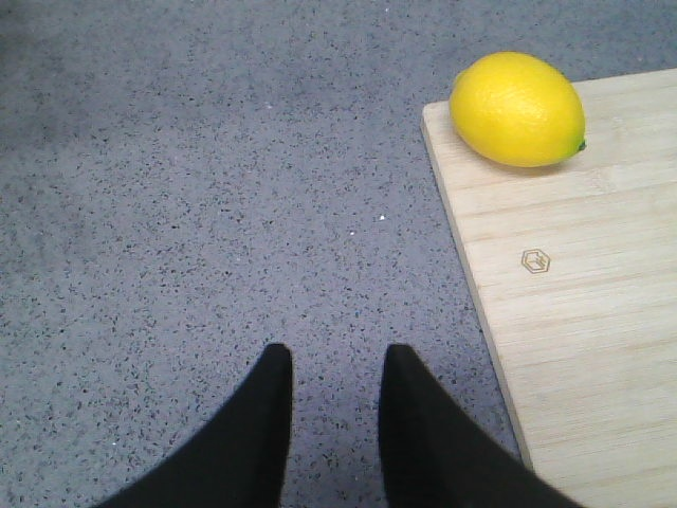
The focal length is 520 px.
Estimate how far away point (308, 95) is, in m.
0.419
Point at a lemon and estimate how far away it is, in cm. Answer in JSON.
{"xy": [517, 110], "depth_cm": 30.9}
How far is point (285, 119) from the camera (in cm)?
40.8
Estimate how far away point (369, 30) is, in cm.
45.3
